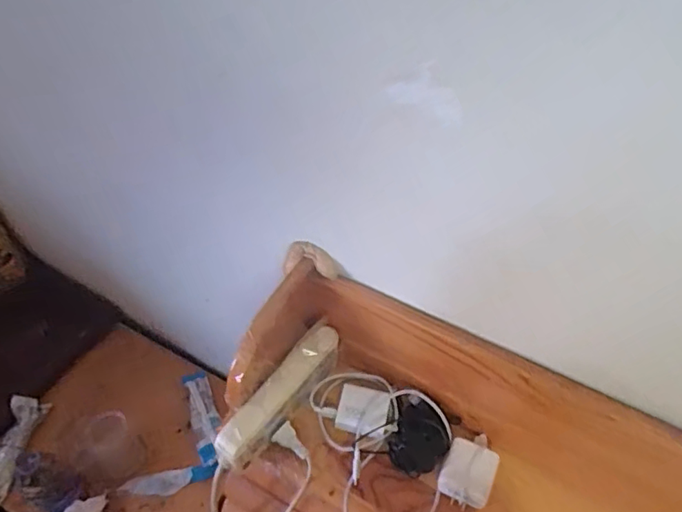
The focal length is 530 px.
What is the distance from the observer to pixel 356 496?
0.578m

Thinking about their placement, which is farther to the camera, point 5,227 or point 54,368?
point 54,368

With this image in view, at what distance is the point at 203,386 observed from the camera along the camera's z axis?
1017 millimetres

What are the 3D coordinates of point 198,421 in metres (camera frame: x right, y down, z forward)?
(-0.254, 0.298, 0.973)

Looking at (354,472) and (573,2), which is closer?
(573,2)

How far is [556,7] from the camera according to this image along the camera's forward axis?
0.359 m

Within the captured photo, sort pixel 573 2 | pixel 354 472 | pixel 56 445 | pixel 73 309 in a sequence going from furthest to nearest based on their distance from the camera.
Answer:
1. pixel 73 309
2. pixel 56 445
3. pixel 354 472
4. pixel 573 2

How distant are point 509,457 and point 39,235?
861mm

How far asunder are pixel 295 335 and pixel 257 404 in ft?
0.263

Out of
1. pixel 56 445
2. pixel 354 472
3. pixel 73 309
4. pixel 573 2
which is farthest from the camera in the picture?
pixel 73 309

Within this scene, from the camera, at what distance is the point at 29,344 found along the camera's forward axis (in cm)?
109.1

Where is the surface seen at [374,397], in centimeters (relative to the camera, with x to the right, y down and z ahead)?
(3.8, 16.1, 60.4)

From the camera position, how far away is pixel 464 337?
51.7 cm

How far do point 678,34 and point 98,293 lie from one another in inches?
40.83

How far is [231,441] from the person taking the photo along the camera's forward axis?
537 mm

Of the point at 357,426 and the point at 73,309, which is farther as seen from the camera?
the point at 73,309

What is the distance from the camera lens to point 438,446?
0.579m

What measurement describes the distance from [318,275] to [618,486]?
388mm

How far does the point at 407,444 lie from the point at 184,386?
0.566 m

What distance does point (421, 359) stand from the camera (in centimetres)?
57.7

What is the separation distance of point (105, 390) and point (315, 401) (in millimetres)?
576

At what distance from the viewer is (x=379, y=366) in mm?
632

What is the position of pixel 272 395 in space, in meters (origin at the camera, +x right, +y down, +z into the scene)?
(-0.071, 0.145, 0.561)
